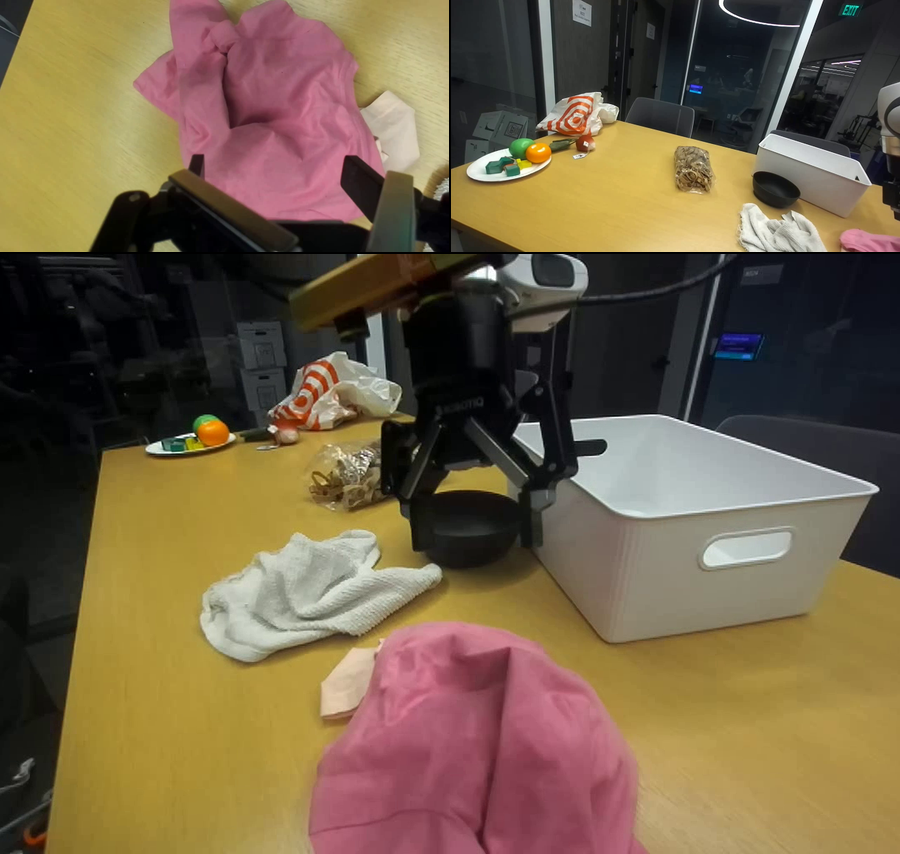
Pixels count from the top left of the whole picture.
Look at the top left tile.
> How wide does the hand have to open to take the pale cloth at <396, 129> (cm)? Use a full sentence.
The width across the pale cloth at <396, 129> works out to 4.5 centimeters.
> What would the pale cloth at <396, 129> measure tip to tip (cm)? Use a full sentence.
From one end to the other, the pale cloth at <396, 129> is roughly 8.4 centimeters.
